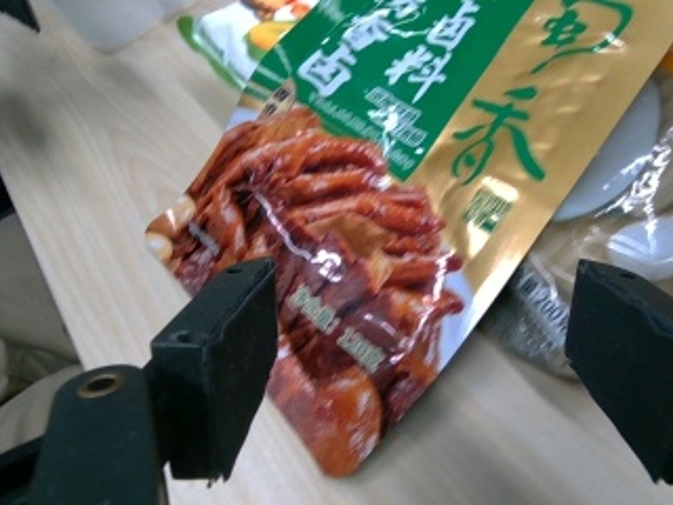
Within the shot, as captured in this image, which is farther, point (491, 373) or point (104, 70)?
point (104, 70)

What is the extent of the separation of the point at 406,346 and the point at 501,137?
0.274 feet

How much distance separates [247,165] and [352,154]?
48 millimetres

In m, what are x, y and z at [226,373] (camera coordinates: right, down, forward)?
(-0.017, 0.019, 0.074)

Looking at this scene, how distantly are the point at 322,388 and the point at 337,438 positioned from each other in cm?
1.8

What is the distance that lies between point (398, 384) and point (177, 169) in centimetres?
18.5

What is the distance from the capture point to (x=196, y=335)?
7.1cm

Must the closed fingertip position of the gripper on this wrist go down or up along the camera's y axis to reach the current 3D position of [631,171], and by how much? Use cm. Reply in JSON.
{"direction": "up", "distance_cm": 3.4}

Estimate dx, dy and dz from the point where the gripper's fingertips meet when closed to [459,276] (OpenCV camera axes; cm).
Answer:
(2.3, 0.2, 4.3)

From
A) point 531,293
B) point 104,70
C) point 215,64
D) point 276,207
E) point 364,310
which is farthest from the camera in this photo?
point 104,70

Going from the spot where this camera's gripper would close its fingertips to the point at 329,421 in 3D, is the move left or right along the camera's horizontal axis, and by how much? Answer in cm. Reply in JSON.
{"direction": "left", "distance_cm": 2.1}

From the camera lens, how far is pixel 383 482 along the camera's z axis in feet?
0.466

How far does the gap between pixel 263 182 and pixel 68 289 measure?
4.50 inches

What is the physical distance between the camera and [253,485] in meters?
0.153

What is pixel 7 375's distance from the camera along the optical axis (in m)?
0.320

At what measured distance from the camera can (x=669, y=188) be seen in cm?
13.5

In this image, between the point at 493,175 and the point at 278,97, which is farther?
the point at 278,97

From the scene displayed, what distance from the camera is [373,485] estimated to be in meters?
0.143

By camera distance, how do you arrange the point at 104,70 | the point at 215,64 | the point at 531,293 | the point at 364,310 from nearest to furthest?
the point at 531,293 → the point at 364,310 → the point at 215,64 → the point at 104,70

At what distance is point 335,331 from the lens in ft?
0.544

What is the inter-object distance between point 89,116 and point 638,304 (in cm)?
35.4

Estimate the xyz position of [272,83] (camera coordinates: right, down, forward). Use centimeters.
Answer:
(-2.9, -7.9, 21.7)

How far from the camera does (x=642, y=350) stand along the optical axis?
70mm

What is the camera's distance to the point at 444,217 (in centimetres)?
16.5

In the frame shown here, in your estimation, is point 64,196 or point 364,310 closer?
point 364,310

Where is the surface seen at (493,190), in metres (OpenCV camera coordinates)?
(0.056, -0.022, 0.158)

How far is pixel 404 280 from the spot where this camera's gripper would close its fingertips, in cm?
5.1
